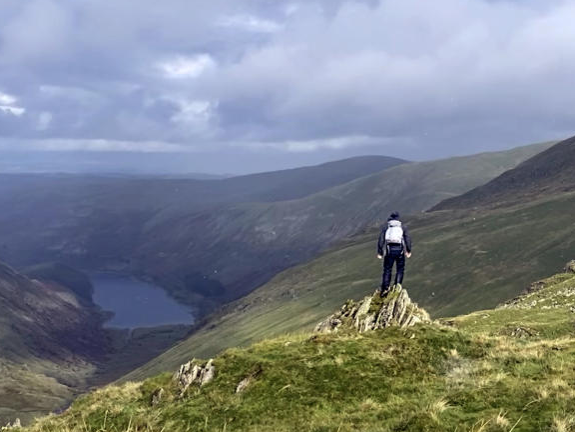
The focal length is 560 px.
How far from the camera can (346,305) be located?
30.3 m

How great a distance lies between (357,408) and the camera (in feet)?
55.1

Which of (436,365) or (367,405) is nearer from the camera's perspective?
(367,405)

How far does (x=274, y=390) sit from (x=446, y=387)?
19.7ft

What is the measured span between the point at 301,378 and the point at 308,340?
3428mm

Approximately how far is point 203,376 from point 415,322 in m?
9.38

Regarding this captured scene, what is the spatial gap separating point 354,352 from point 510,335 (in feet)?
96.7

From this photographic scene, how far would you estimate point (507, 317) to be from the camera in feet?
183

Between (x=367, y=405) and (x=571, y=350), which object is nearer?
(x=367, y=405)

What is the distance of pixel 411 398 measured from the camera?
16.9 meters

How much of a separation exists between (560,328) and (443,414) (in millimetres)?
37343

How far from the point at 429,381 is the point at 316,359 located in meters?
4.51

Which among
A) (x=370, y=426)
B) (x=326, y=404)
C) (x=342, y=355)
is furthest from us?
(x=342, y=355)

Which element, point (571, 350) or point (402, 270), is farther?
point (402, 270)

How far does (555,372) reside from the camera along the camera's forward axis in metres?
17.2

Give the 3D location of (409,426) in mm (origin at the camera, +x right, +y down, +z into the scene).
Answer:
(3115, 5333, 13970)

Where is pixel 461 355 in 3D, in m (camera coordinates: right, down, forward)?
(6.66, 5.32, 20.81)

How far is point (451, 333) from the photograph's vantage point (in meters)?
22.6

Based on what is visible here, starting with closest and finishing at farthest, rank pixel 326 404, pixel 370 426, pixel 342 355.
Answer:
pixel 370 426 → pixel 326 404 → pixel 342 355

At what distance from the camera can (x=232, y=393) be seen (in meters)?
21.0

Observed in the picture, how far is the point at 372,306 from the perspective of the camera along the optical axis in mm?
28361

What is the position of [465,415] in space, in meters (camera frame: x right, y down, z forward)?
(4.70, 5.25, 14.36)

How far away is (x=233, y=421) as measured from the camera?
60.8 feet
